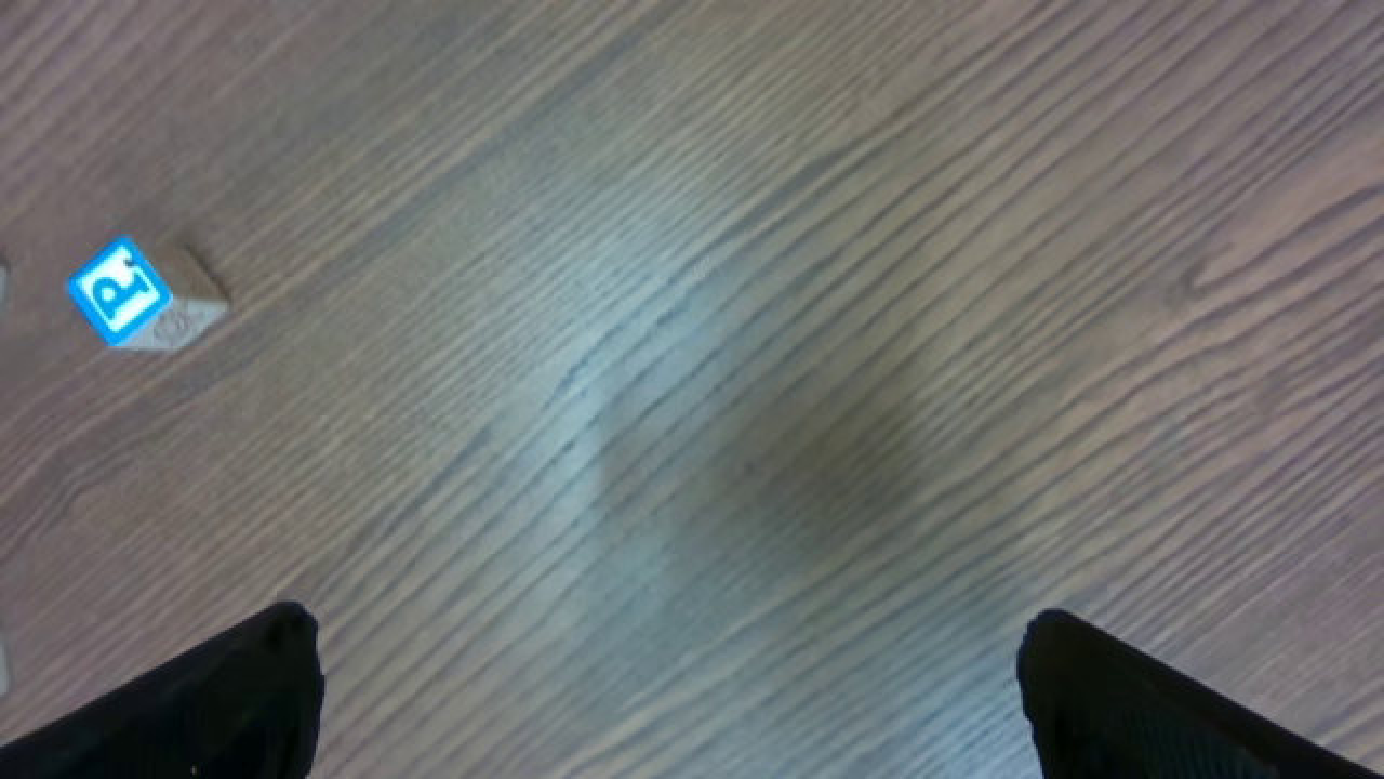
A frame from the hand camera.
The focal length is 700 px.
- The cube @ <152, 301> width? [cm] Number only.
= 4.1
